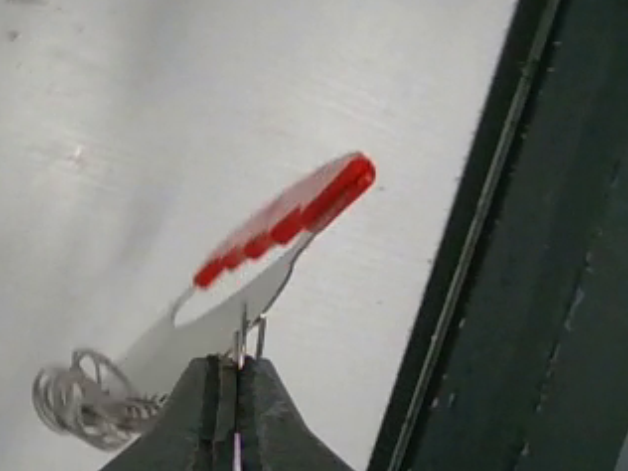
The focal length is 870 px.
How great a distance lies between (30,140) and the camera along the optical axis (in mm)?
381

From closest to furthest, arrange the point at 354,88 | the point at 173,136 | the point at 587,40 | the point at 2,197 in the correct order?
the point at 2,197, the point at 173,136, the point at 354,88, the point at 587,40

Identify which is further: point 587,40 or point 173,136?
point 587,40

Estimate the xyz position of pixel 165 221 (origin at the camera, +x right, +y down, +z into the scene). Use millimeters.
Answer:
(-71, -6, 405)

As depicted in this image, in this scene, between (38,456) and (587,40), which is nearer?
(38,456)

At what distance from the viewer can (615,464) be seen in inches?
20.06

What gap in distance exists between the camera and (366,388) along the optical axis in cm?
44.9

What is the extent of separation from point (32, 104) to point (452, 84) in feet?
0.69

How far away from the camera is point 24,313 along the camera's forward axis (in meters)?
0.39

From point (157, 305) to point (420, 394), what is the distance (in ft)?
0.49

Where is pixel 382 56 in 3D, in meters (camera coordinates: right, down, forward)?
(0.033, -0.089, 0.440)

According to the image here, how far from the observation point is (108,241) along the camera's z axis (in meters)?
0.40

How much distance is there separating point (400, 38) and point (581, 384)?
0.719ft

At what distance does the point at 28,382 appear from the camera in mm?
387

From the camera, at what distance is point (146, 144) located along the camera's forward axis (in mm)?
400

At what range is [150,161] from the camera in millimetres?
401

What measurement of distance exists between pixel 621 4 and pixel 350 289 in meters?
0.22

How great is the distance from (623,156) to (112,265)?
0.29 m

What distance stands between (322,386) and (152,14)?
0.20 meters

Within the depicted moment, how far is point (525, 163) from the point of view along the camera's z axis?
1.562ft

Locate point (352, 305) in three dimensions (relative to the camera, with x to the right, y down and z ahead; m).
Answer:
(0.019, 0.036, 0.442)

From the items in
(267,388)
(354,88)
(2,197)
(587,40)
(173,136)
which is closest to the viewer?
(267,388)

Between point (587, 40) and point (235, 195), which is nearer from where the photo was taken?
point (235, 195)
